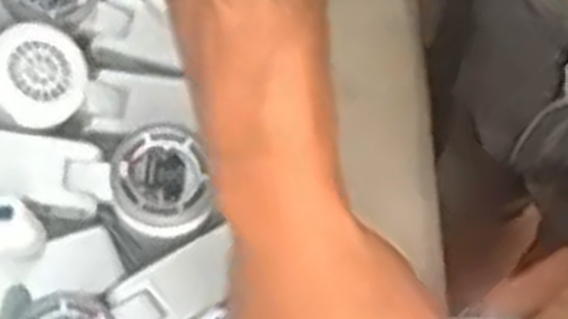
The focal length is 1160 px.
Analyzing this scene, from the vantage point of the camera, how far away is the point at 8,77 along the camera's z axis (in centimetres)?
63.2

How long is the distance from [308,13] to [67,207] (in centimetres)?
22.8

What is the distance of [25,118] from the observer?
0.64 meters

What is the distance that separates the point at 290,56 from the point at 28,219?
0.667ft

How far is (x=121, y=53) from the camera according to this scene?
68.6cm

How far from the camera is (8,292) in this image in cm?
60.4

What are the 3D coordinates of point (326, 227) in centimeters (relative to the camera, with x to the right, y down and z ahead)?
(1.8, 2.9, 49.4)

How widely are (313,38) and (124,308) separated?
0.21m

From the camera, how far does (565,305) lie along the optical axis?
52.1 cm

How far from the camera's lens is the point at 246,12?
0.46 metres

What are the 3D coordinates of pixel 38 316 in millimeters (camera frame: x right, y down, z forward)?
(-126, 81, 587)

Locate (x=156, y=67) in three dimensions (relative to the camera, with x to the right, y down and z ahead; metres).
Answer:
(-0.075, -0.054, 0.688)

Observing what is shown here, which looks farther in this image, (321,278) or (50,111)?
(50,111)

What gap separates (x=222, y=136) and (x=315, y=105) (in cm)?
4.0

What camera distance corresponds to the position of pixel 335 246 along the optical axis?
0.50 metres

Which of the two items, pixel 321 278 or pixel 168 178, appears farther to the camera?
pixel 168 178

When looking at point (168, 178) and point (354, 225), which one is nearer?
point (354, 225)

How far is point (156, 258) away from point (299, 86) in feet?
0.63

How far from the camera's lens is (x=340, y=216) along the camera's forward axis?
1.624 feet

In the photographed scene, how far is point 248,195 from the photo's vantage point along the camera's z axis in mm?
489

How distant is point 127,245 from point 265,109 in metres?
0.20
